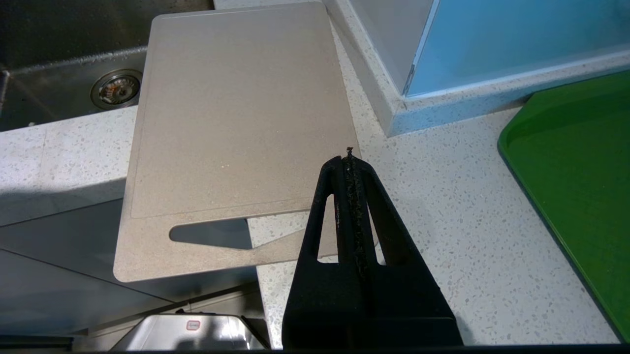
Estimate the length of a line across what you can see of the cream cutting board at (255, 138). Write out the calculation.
Physical span ≈ 25.0 cm
Endpoints: (131, 149), (354, 130)
Apparent span = sqrt((354 - 131)^2 + (149 - 130)^2) = 224 px
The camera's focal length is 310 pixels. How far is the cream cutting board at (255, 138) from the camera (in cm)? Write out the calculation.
Depth = focal length * physical span / apparent span = 310 * 25.0 / 224 = 34.6 cm
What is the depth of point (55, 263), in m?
0.497
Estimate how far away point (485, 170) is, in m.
0.326
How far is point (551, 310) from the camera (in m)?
0.258
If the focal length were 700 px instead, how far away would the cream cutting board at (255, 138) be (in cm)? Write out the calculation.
Depth = focal length * physical span / apparent span = 700 * 25.0 / 224 = 78.1 cm
